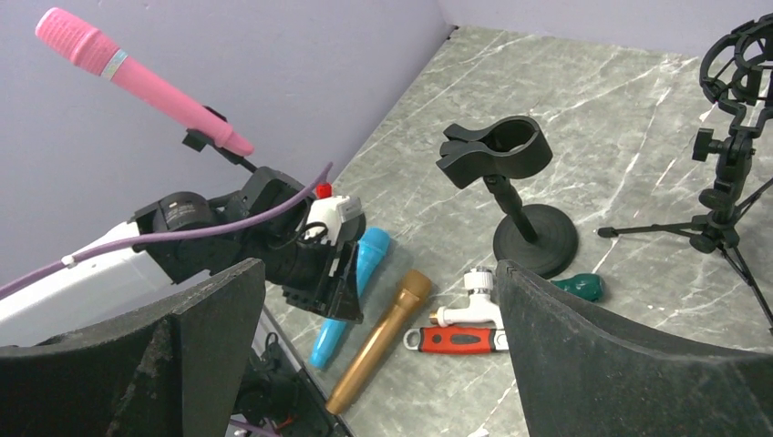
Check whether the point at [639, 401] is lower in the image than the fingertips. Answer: Yes
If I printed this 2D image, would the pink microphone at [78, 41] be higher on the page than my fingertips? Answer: Yes
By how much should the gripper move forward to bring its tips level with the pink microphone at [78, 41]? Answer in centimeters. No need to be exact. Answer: Approximately 31 cm
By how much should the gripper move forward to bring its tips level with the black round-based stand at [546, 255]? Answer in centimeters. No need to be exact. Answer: Approximately 21 cm
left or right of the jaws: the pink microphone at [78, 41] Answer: Left
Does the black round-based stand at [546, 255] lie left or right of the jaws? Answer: Right
